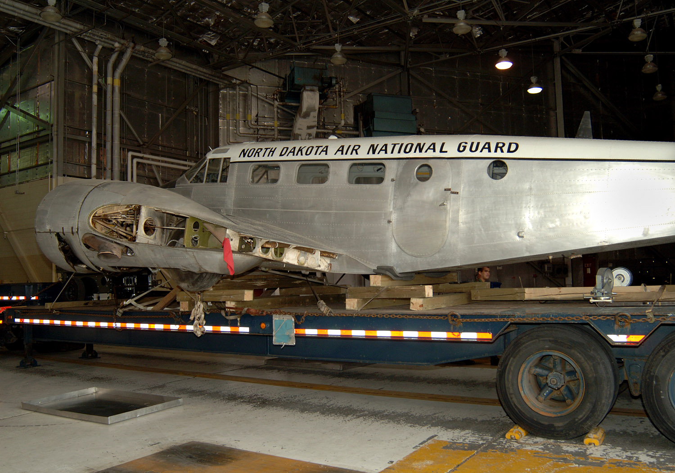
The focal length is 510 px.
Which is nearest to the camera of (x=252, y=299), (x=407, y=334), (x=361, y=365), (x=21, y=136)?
(x=407, y=334)

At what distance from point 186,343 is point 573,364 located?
648cm

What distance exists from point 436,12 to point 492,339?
18.0 meters

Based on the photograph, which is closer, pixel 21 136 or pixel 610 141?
pixel 610 141

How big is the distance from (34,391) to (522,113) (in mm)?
22687

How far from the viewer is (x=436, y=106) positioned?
23.7 meters

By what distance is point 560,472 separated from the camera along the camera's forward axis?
4.96m

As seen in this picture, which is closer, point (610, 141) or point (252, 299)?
point (610, 141)

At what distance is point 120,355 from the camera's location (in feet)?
45.9

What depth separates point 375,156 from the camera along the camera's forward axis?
8375 millimetres

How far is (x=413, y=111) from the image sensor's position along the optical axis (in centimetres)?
2247

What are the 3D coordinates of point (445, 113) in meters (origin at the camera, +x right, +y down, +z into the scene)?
(5.08, -5.78, 23.81)

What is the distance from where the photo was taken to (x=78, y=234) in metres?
8.25

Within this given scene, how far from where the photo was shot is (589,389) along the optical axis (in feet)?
18.6

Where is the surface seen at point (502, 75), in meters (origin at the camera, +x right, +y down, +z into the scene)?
(8.02, -7.82, 24.59)

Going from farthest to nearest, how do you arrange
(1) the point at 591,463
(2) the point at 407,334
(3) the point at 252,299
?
(3) the point at 252,299 → (2) the point at 407,334 → (1) the point at 591,463

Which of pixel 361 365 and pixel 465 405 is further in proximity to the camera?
pixel 361 365

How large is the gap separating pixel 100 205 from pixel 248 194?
8.18ft

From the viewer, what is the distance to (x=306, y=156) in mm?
8875

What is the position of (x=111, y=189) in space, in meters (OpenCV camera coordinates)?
(-3.66, -0.76, 8.23)

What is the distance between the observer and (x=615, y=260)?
78.1ft

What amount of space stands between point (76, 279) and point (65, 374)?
4.19 metres

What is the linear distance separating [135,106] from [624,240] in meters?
18.2
